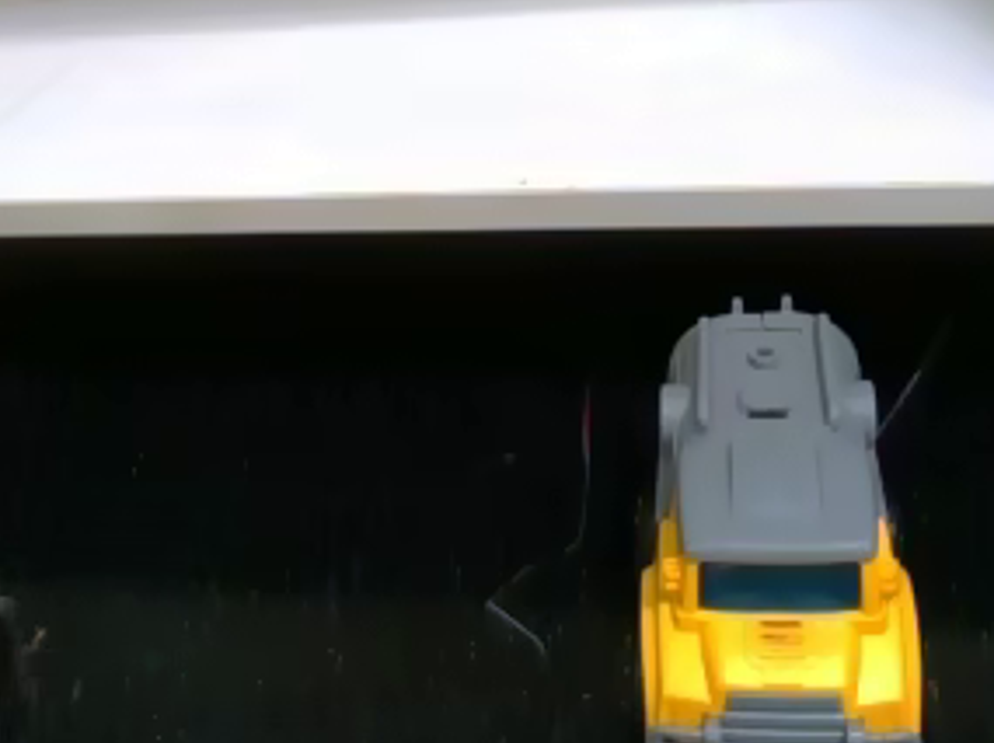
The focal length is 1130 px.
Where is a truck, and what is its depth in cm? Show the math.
Pixel: (782, 664)
Edge pixels: (650, 549), (894, 549)
Size in pixels = 894 - 650 = 244 px
Actual size ≈ 5.1 cm
Depth = focal length * actual size / size in pixels = 1130 * 5.1 / 244 = 23.6 cm
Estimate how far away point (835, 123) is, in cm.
31.5
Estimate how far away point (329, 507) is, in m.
0.343
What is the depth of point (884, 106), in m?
0.320
